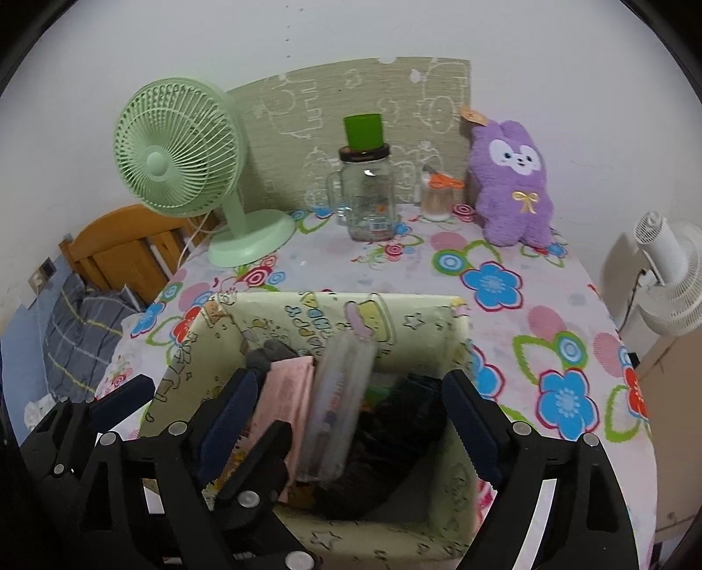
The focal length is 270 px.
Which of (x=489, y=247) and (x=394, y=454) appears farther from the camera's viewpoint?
(x=489, y=247)

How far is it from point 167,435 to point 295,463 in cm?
8.1

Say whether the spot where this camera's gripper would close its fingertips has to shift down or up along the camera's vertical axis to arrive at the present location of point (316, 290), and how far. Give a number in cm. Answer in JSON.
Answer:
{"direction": "up", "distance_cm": 5.0}

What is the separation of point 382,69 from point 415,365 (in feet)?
1.46

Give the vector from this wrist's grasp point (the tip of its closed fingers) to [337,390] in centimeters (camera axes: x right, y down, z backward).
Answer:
(-0.8, 1.8, -2.8)

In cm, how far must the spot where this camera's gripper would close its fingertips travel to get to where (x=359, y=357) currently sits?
4.5

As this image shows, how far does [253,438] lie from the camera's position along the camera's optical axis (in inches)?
5.59

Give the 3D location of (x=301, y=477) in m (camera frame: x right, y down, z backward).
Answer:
(-0.026, 0.095, -0.121)

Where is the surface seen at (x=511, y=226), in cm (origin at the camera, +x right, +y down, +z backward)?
(23.5, -10.8, -32.9)

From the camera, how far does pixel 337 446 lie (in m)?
0.13

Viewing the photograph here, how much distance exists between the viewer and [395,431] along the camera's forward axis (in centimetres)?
13.1

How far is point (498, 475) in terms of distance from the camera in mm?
58

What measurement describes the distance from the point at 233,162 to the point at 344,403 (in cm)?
30.8

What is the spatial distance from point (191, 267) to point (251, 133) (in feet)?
0.92

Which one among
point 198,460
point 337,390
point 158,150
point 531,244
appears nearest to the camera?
point 198,460

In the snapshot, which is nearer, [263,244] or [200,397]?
[200,397]

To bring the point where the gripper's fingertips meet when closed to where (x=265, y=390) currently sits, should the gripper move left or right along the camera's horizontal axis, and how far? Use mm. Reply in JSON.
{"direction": "left", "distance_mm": 56}

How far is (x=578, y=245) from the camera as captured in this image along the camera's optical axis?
1.522 feet

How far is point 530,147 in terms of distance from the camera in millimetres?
310

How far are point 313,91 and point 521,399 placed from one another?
525mm

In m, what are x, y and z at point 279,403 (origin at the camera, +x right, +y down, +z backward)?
(-0.042, 0.062, -0.152)

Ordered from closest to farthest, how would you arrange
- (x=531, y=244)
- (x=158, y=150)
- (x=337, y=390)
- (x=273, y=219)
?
(x=337, y=390), (x=158, y=150), (x=531, y=244), (x=273, y=219)

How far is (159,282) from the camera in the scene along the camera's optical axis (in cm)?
72.0

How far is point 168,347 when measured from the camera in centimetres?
30.1

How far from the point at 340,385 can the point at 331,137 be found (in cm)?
43.4

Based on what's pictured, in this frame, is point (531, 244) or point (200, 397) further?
point (531, 244)

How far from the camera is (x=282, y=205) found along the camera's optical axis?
53.1cm
